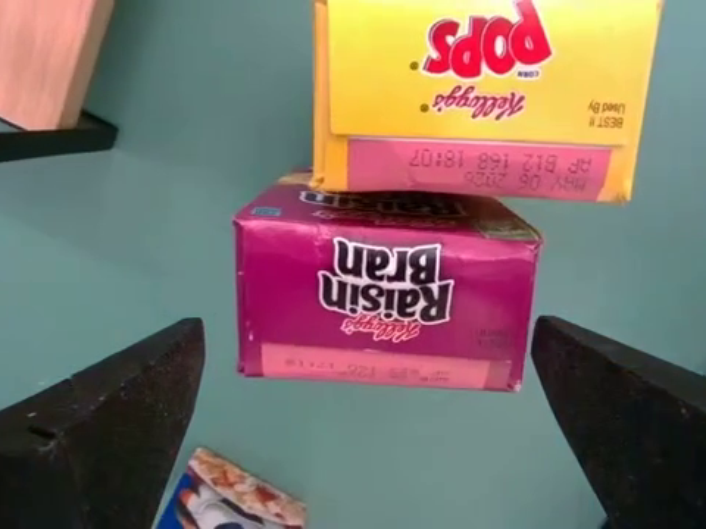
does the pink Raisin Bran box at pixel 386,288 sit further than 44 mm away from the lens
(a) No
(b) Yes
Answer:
(b)
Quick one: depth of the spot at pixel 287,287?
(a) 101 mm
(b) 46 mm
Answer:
(a)
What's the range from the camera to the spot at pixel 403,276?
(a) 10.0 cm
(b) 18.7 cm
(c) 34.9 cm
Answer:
(a)
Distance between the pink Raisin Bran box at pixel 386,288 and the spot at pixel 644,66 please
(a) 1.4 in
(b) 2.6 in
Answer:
(b)
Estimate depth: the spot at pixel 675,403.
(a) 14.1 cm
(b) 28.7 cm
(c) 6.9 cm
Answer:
(c)
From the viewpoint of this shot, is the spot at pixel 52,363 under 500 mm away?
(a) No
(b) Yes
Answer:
(b)
